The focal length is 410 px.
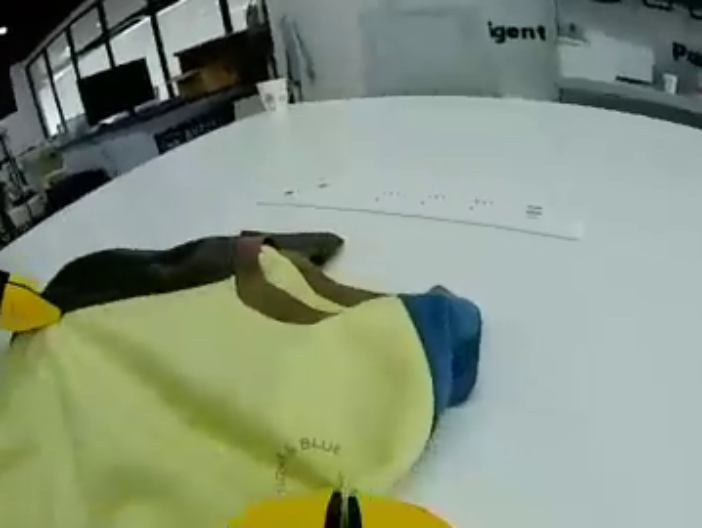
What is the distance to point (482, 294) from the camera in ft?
0.654

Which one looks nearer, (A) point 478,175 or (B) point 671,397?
(B) point 671,397

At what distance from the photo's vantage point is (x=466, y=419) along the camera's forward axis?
5.64 inches

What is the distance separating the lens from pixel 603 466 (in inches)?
4.25

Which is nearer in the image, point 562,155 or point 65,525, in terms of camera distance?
point 65,525

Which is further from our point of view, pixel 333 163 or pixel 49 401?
pixel 333 163

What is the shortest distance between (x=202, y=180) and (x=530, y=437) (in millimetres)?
539

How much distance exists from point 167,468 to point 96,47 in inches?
183.56

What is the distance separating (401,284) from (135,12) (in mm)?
4160

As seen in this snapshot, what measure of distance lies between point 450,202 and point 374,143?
0.645 ft

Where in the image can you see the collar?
(278, 280)

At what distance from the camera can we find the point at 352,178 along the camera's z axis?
38.0 centimetres

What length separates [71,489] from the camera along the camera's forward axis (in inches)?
4.64

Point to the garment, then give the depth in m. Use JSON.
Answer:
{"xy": [212, 421], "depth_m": 0.140}

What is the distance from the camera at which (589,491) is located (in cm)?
10.3

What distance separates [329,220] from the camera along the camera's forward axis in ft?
1.044

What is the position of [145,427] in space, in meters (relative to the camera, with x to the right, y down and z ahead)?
(-0.084, 0.066, 0.143)

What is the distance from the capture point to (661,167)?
0.261 m

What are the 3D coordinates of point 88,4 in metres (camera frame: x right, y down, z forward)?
(-2.579, -2.745, 2.947)

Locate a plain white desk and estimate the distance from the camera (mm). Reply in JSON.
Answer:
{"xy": [659, 341], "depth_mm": 141}
